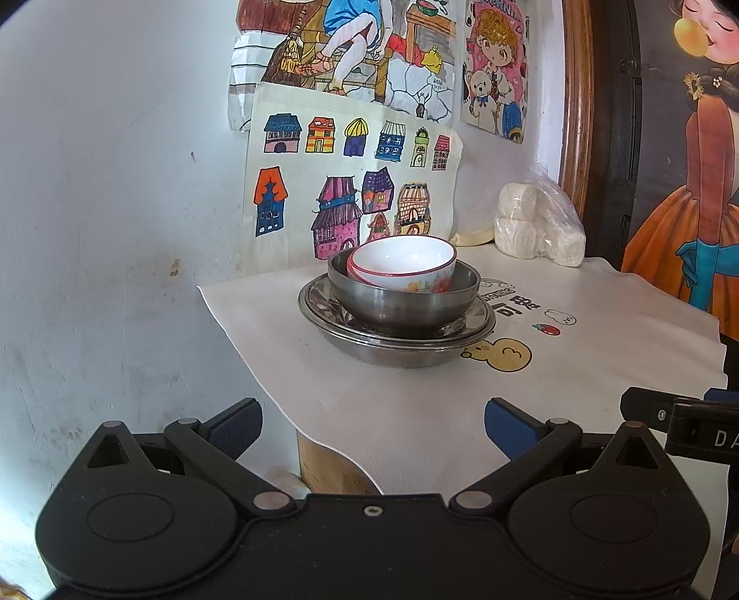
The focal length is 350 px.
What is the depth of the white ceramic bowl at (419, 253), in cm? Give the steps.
Actual span ≈ 8.5 cm
Edge pixels: (348, 260), (454, 265)
Apparent span = √((454 − 348)² + (265 − 260)²) = 106 px
Distance = focal length × actual span / apparent span = 350 × 8.5 / 106 = 28.1 cm
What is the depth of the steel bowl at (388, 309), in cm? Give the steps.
Actual span ≈ 10.8 cm
Edge pixels: (332, 285), (474, 300)
Apparent span = √((474 − 332)² + (300 − 285)²) = 143 px
Distance = focal length × actual span / apparent span = 350 × 10.8 / 143 = 26.4 cm
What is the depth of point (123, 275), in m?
0.291
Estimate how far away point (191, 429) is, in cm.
9.2
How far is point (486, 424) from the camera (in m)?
0.137
